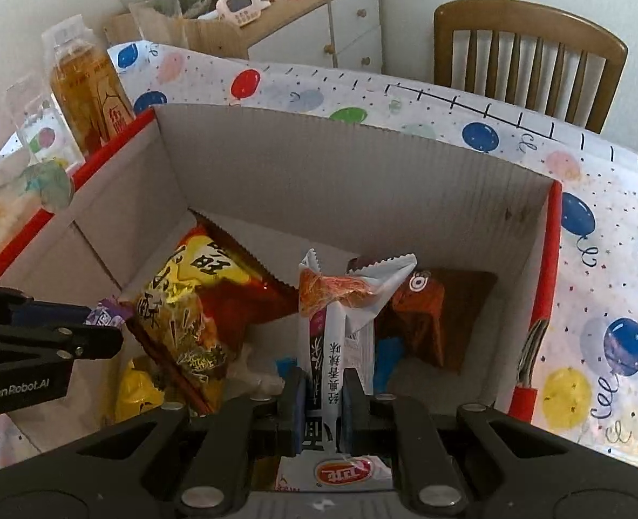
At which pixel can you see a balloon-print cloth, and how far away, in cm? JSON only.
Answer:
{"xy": [623, 267], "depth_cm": 26.1}

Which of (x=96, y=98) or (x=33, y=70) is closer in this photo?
(x=96, y=98)

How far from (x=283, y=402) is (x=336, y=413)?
32 millimetres

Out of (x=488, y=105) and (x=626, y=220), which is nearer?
(x=626, y=220)

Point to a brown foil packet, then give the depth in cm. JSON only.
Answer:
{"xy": [426, 316], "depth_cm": 20.0}

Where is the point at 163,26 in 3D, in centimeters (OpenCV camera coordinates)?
(-22.9, -34.8, 49.6)

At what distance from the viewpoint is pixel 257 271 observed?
0.727ft

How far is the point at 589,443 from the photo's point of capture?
0.606 ft

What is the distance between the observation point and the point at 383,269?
15.7 cm

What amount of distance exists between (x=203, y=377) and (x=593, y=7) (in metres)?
1.078

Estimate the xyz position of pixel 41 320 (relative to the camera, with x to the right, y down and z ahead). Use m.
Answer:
(-0.150, 0.031, 0.179)

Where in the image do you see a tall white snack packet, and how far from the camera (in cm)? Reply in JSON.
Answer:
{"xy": [337, 332], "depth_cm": 13.2}

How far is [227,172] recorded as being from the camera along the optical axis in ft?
0.951

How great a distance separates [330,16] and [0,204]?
721 millimetres

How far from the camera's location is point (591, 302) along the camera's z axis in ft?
0.807

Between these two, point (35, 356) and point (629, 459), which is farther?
point (629, 459)

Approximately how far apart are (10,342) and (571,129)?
0.514 metres

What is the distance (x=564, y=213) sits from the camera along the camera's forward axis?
0.302m

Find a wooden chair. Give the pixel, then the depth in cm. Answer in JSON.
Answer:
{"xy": [531, 56], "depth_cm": 74.4}

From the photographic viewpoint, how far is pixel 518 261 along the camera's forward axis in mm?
222

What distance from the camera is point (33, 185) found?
29.1 centimetres
